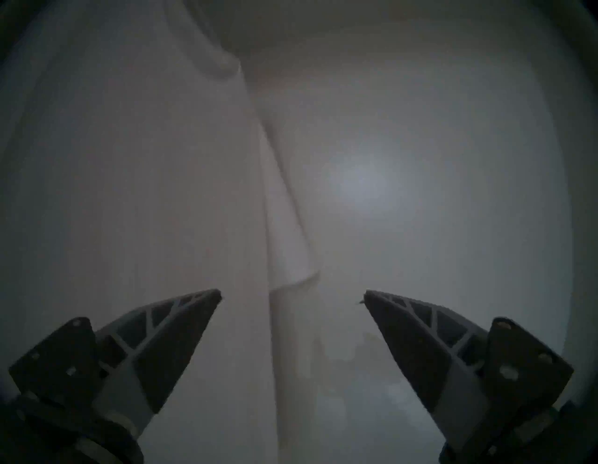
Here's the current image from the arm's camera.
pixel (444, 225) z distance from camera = 32.2cm.
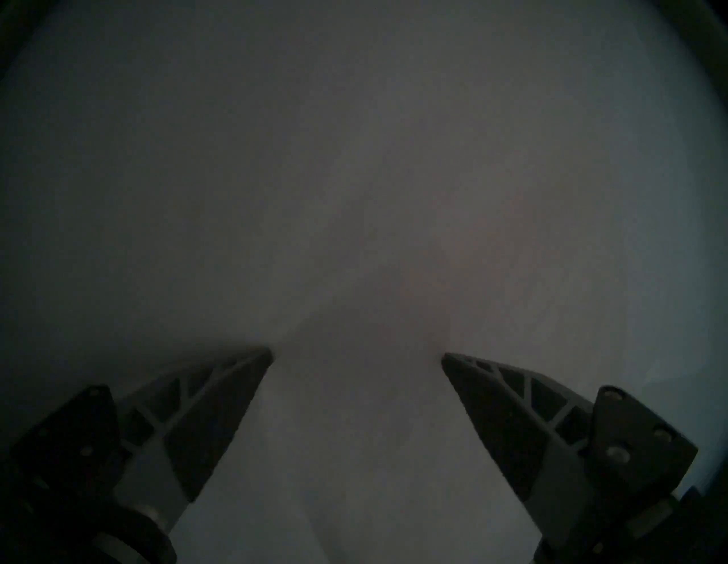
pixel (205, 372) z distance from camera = 8.4cm.
